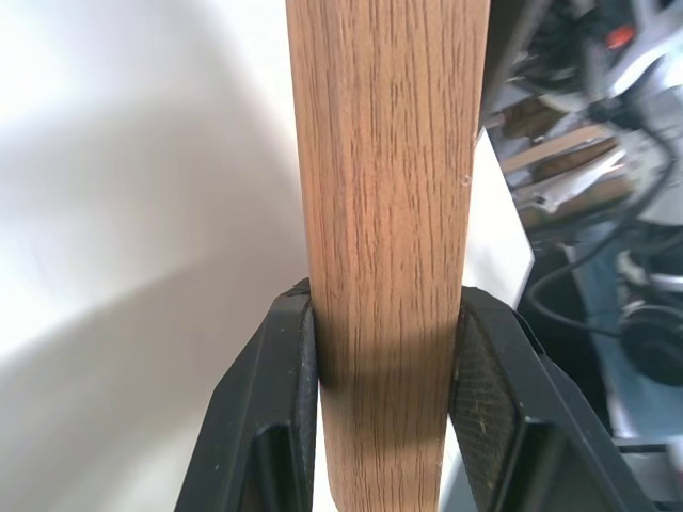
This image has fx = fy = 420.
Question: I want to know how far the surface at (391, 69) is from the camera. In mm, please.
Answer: 63 millimetres

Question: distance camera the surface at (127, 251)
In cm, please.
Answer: 13.0 centimetres

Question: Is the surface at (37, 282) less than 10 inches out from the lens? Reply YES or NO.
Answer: YES

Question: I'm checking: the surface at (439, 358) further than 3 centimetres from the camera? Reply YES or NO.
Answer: YES

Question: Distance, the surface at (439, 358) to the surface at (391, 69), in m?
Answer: 0.050 metres

